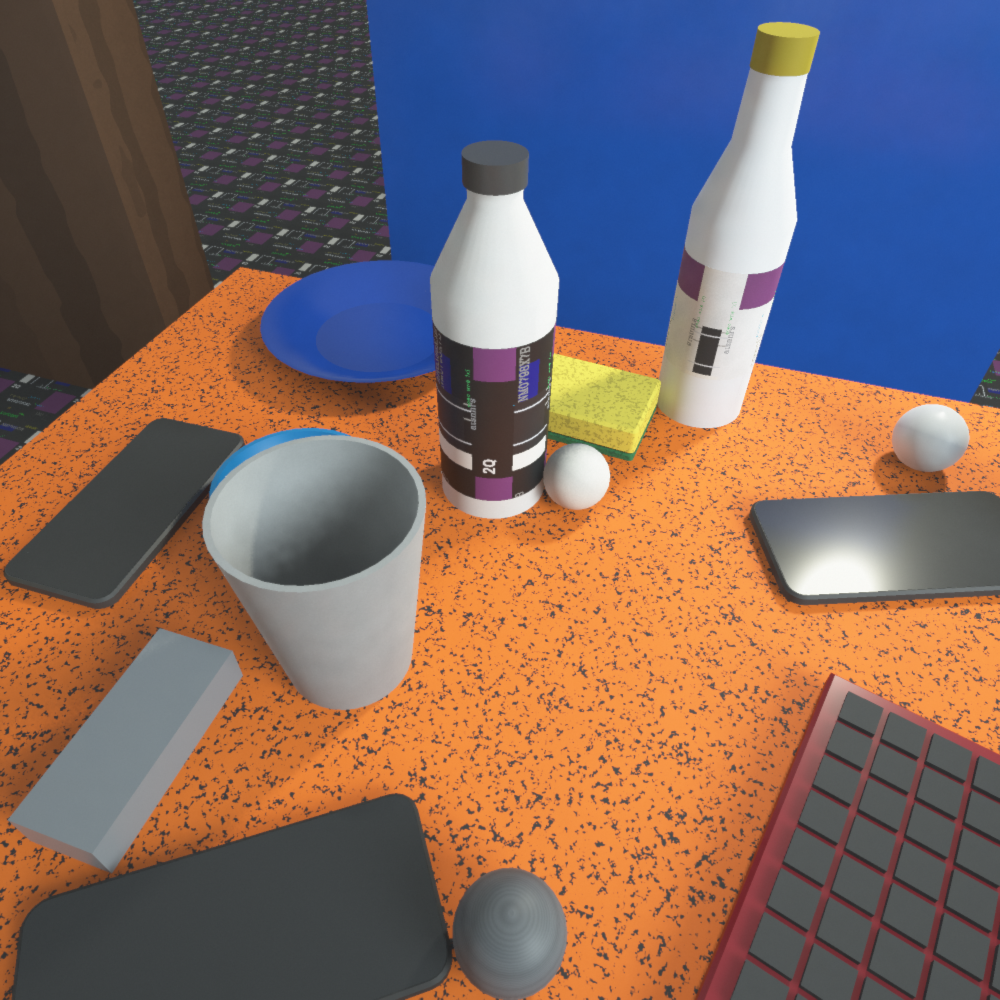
The vector from pixel (x=570, y=834) to the phone at (x=882, y=546) has a length of 246 mm.
The ball at (x=576, y=476) is at a depth of 430 mm.
From the lens, pixel (x=974, y=851) is about 300 mm away.
The estimated depth of the phone at (x=882, y=546) from the camera is 428 mm.
